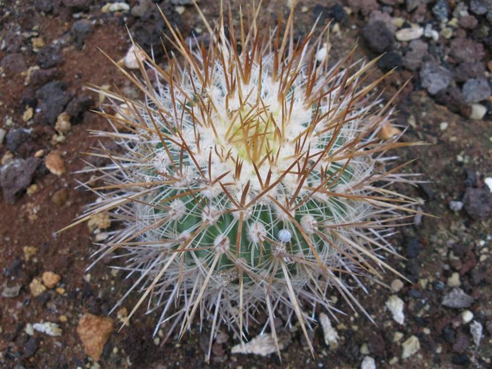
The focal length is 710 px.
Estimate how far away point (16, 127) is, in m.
0.327
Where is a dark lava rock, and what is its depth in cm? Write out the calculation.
Location: (51, 101)
Edges: (42, 122), (60, 81)
Size in the image = √((60 - 42)² + (122 - 81)²) = 45 px
Physical size ≈ 2.1 cm
Depth = focal length · physical size / size in the image = 710 · 2.1 / 45 = 33.1 cm
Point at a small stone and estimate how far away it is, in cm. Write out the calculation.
Location: (94, 334)
Edges: (94, 315), (94, 360)
Size in the image = 360 - 315 = 45 px
Physical size ≈ 1.9 cm
Depth = focal length · physical size / size in the image = 710 · 1.9 / 45 = 30.0 cm
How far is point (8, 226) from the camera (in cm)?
30.7
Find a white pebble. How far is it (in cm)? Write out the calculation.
Location: (409, 34)
Edges: (395, 36), (423, 31)
Size in the image = √((423 - 395)² + (36 - 31)²) = 28 px
Physical size ≈ 1.4 cm
Depth = focal length · physical size / size in the image = 710 · 1.4 / 28 = 35.5 cm
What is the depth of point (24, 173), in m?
0.314
